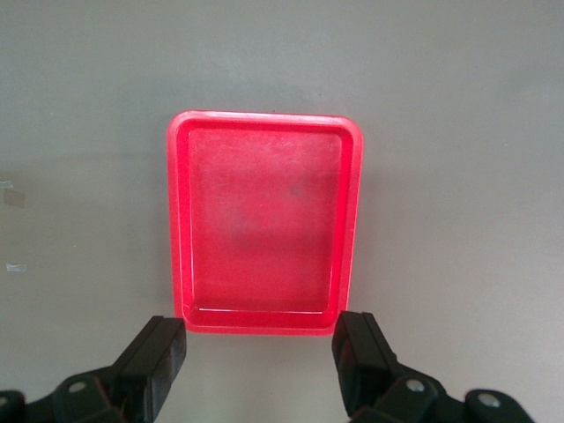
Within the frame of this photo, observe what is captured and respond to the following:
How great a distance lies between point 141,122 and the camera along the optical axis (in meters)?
0.481

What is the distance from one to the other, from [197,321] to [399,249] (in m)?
0.336

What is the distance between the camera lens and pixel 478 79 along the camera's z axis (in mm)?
474

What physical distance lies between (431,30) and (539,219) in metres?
0.334

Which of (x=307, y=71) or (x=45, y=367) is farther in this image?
(x=45, y=367)

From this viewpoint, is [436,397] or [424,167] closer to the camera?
[436,397]

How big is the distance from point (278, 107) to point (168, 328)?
377mm

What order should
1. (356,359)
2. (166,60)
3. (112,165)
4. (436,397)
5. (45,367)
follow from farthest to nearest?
(45,367) → (112,165) → (166,60) → (356,359) → (436,397)

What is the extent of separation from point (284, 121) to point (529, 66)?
1.152 ft

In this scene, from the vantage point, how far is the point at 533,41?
464mm

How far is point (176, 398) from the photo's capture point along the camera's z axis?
0.601 metres

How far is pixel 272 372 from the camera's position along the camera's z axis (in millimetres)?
590

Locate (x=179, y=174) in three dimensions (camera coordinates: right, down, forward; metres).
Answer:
(-0.147, -0.053, 0.477)

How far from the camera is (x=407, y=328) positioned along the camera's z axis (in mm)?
572

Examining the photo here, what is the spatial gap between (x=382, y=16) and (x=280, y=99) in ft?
0.570

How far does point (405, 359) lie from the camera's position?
589 mm

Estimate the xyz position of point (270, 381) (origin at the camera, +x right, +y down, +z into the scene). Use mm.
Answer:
(-25, 295, 595)

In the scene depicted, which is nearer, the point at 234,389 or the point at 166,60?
the point at 166,60

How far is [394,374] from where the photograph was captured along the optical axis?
0.132 meters

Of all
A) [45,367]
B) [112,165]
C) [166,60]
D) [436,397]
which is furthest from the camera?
[45,367]

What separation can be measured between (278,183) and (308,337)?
26.7 centimetres

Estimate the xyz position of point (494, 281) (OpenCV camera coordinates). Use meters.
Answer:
(0.344, 0.112, 0.553)

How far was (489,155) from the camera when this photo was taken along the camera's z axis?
0.501 metres
